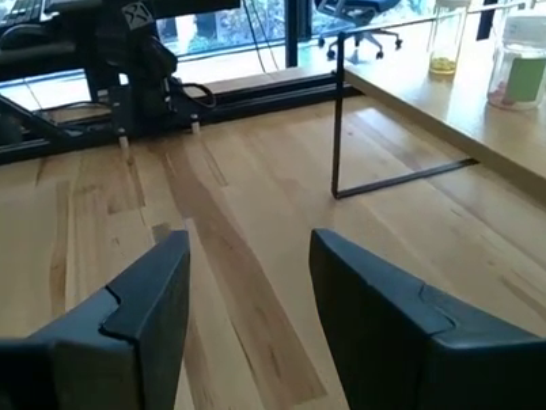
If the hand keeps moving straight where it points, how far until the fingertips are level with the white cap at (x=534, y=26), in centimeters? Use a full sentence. To be level with the white cap at (x=534, y=26), the gripper must still advance 19.9 centimeters.
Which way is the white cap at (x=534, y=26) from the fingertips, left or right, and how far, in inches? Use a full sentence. To be in line with the white cap at (x=534, y=26), the fingertips should slide 7.6 inches to the right.
